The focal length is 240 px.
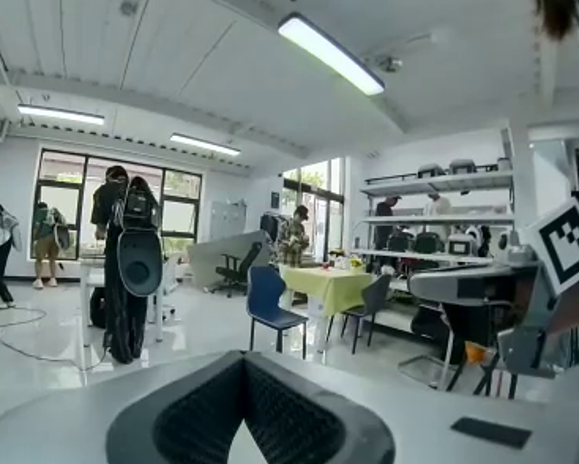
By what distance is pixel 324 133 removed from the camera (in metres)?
3.871

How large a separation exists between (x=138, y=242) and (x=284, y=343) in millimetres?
1738

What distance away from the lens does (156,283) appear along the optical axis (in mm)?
1531

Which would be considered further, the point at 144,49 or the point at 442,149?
the point at 442,149

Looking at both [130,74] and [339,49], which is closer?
[339,49]

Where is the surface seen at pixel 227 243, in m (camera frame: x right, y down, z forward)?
(-1.224, 0.237, 4.662)

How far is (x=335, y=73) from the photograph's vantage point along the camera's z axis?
236.2 cm

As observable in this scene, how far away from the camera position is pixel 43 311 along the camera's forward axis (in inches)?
70.62

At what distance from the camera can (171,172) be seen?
15.590 ft

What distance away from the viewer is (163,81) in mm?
2309

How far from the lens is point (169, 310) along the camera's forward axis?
269.7 cm

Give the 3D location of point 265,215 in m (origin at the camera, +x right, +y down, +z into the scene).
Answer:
(-0.563, -0.406, 5.769)

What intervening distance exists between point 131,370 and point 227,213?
13.052ft

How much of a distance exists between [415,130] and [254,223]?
12.893ft

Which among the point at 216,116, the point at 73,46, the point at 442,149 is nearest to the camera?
the point at 73,46

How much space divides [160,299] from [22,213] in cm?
354.1

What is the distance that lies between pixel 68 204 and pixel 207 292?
3.284 m

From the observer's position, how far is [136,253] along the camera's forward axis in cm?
146.2

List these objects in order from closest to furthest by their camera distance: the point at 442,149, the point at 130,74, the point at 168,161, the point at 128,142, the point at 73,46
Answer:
the point at 73,46, the point at 130,74, the point at 128,142, the point at 168,161, the point at 442,149

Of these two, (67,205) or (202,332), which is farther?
(67,205)

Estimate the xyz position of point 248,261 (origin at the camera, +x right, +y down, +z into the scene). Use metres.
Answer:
(-0.767, 0.556, 4.453)

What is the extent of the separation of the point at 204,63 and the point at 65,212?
3.851 metres

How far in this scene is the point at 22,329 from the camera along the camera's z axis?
4.287 ft
